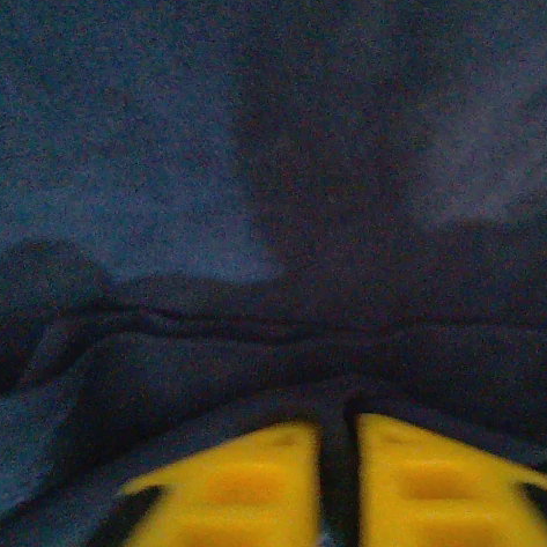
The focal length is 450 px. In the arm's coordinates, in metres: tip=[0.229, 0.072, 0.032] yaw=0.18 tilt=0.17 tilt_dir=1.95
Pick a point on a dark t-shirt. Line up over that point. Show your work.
Dark t-shirt: at (253, 208)
Where the gripper would land: (340, 435)
Offset right in the picture ~ -0.018 m
Offset up in the picture ~ 0.044 m
Picture right, in the arm's axes = (cos(yaw), sin(yaw)) = (cos(0.18), sin(0.18)) = (0.984, 0.179)
Picture up, in the arm's axes = (-sin(yaw), cos(yaw)) = (-0.179, 0.984)
Move = offset right * picture right + offset up * picture up = -0.018 * (0.984, 0.179) + 0.044 * (-0.179, 0.984) = (-0.026, 0.040) m
New position = tip + move = (0.229, 0.072) + (-0.026, 0.040) = (0.203, 0.112) m
Distance to move = sqrt((-0.026)**2 + 0.040**2) = 0.048 m
Lined up before moving (within 0.02 m)? 0.048 >= 0.02, so no
